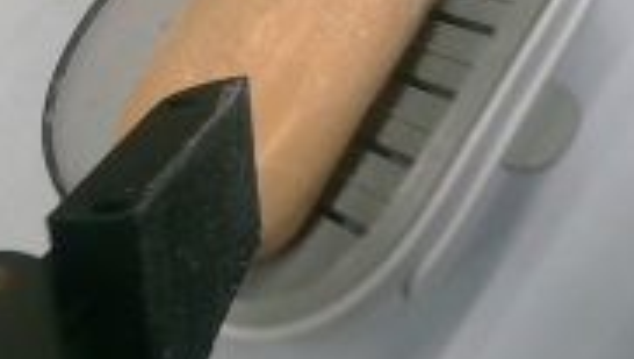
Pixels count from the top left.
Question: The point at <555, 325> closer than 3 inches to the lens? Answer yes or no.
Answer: No

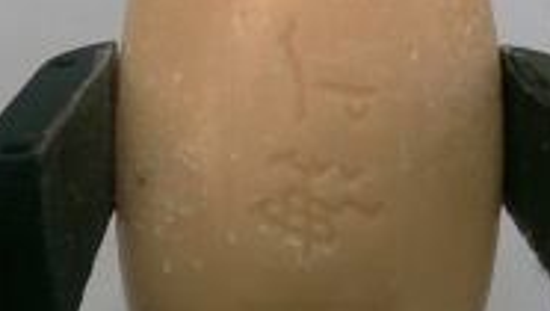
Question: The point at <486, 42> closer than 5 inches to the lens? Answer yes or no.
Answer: Yes

